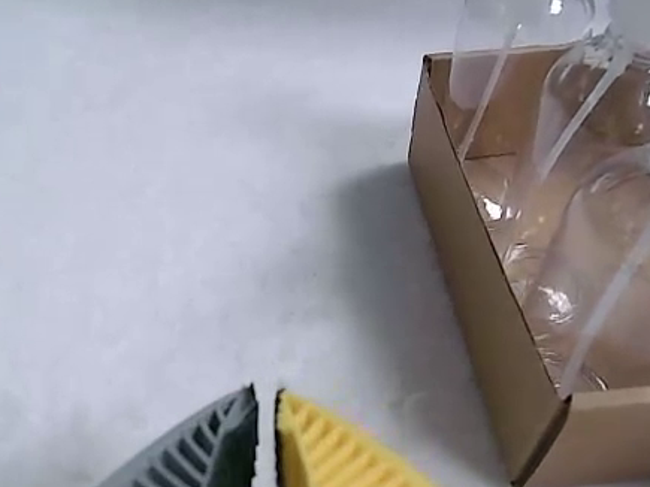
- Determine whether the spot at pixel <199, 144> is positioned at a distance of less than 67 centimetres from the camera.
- Yep
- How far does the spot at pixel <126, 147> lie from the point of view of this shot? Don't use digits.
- Thirty-one centimetres
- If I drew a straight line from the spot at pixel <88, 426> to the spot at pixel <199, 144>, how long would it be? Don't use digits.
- Fourteen centimetres
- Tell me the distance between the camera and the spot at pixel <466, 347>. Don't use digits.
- Twenty-four centimetres
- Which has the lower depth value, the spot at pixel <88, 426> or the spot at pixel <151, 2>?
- The spot at pixel <88, 426>
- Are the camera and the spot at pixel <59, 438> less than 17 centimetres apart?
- Nope
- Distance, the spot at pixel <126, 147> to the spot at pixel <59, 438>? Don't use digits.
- Fourteen centimetres
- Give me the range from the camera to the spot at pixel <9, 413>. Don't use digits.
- Twenty-two centimetres
